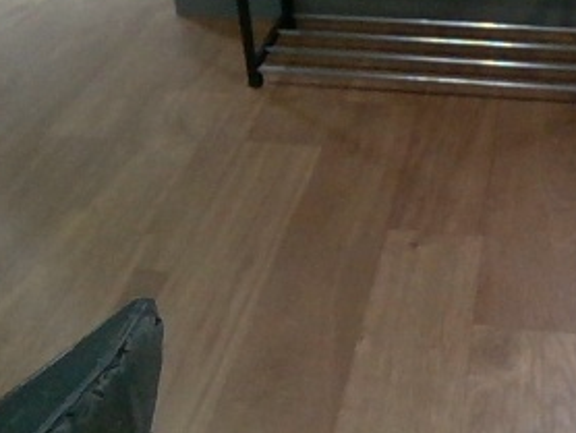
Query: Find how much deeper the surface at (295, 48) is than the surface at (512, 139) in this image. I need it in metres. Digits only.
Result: 0.27
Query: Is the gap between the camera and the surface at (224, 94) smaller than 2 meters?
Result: yep
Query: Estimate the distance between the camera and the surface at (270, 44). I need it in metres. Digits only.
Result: 1.33
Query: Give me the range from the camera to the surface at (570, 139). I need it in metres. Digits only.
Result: 1.04
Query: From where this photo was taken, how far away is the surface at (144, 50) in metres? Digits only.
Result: 1.36
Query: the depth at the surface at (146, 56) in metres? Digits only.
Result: 1.34
